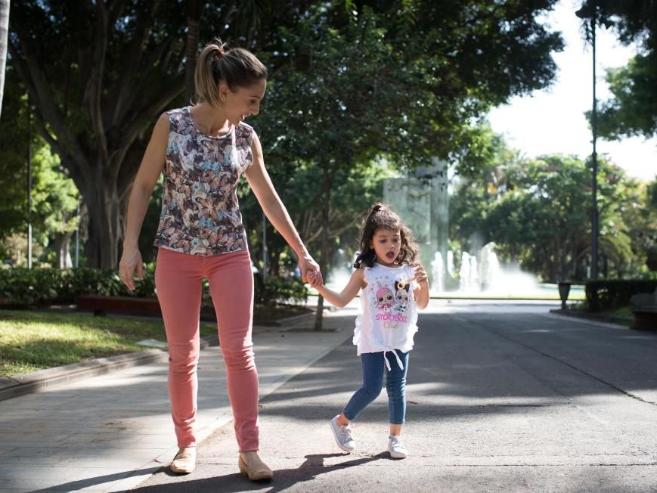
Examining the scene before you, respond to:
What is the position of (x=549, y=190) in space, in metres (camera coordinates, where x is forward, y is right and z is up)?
(63.53, 16.64, 4.25)

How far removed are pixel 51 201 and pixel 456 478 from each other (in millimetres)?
41241

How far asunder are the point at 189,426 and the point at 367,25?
14.5 m

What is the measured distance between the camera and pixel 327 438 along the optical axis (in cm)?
531

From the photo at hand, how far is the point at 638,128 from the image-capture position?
26.7m

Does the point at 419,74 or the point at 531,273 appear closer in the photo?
the point at 419,74

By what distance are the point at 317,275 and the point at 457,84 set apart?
1879 centimetres

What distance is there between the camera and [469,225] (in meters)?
66.5

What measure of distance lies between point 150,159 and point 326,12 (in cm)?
1623

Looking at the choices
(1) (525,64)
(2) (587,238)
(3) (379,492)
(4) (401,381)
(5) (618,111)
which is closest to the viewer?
(3) (379,492)

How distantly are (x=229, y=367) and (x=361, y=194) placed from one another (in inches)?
1510

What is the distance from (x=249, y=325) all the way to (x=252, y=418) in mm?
454

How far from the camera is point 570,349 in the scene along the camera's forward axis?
11.6 m

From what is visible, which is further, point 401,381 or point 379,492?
point 401,381

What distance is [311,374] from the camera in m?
9.17

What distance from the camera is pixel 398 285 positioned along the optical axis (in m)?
4.67

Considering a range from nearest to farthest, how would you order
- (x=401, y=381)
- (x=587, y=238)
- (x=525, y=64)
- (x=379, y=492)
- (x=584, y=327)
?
1. (x=379, y=492)
2. (x=401, y=381)
3. (x=584, y=327)
4. (x=525, y=64)
5. (x=587, y=238)

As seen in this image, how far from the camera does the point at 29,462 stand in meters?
4.62

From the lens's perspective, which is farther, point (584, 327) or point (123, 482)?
point (584, 327)

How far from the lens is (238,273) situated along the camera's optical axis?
13.6 ft

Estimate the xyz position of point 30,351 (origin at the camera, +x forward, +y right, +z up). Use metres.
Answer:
(9.06, -3.19, -1.12)

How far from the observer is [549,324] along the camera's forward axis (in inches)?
715

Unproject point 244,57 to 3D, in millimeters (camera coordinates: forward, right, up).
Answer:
(4003, -398, 897)
